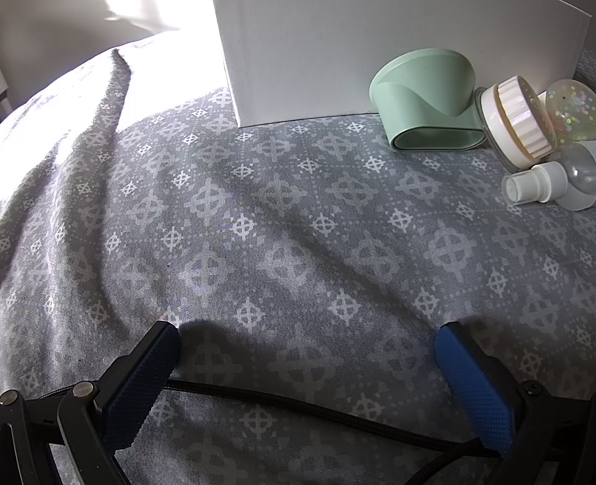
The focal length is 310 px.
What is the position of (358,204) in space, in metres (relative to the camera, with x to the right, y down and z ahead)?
(0.031, -0.019, 0.155)

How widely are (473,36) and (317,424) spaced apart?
0.238 metres

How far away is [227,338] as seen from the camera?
118 millimetres

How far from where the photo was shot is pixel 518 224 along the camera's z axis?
0.141m

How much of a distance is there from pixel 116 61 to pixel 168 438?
48.2cm

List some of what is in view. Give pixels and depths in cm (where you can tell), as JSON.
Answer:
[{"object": "black cable", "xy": [309, 408]}, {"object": "mint-green cup", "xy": [423, 99], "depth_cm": 16.1}, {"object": "white container", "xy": [383, 44], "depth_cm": 16.0}, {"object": "clear spray bottle", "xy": [578, 176]}, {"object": "grey patterned bedspread", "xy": [259, 228], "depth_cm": 14.7}, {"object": "clear glittery ball", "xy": [575, 109]}]

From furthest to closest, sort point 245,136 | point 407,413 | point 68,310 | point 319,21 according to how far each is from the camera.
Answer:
point 245,136 > point 319,21 > point 68,310 > point 407,413

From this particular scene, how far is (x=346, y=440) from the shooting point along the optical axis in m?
0.089

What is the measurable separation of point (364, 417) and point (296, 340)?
4.0 cm

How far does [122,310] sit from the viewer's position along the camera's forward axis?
0.411ft

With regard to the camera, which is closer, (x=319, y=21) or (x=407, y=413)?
(x=407, y=413)

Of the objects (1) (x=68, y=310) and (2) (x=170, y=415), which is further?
(1) (x=68, y=310)

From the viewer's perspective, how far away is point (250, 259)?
0.137 meters

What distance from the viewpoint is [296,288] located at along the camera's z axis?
0.128 metres

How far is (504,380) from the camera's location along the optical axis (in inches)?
2.63

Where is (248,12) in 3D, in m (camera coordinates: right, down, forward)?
(-0.029, -0.131, 0.138)

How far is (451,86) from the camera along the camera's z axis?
15.4 cm

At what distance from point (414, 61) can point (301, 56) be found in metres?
0.071
